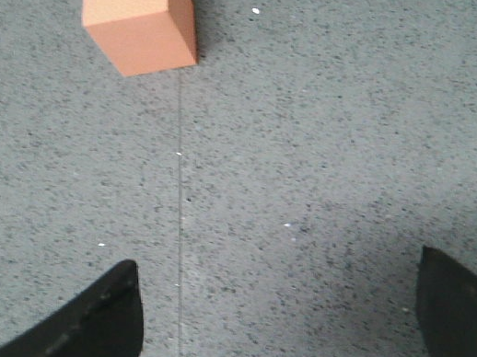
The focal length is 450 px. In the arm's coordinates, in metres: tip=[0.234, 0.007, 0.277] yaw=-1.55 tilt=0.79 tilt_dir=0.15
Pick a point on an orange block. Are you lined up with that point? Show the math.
Orange block: at (137, 16)
Spot straight below the gripper: (317, 334)
Offset right in the picture ≈ -0.106 m
Offset up in the picture ≈ 0.197 m
Picture right, in the arm's axes = (cos(yaw), sin(yaw)) = (cos(-1.55), sin(-1.55)) = (0.021, -1.000)
Picture up, in the arm's axes = (-sin(yaw), cos(yaw)) = (1.000, 0.021)
Move = offset right × picture right + offset up × picture up = -0.106 × (0.021, -1.000) + 0.197 × (1.000, 0.021) = (0.195, 0.110) m
New position = tip + move = (0.234, 0.007) + (0.195, 0.110) = (0.429, 0.117) m
Length of the move = √(0.195² + 0.110²) = 0.224 m
Lined up (within 0.02 m)? 0.224 ≥ 0.02, so no
